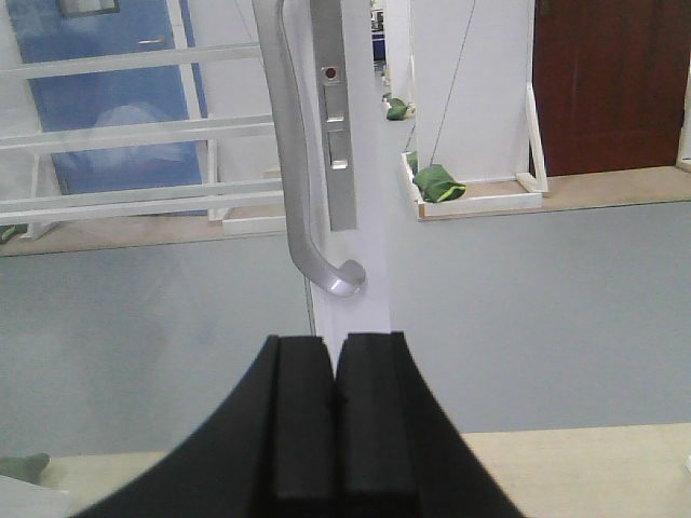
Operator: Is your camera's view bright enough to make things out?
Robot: Yes, the scene is brightly and evenly lit.
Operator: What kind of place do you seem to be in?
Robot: Indoors, in front of a door
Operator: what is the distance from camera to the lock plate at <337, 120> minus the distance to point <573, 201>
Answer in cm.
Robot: -236.6 cm
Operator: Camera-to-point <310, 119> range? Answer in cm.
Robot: 45.8 cm
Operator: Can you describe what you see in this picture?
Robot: My black gripper is pointed at a white-framed door with a curved silver handle and a metal lock plate, with a blue door and a dark red-brown door in the background.
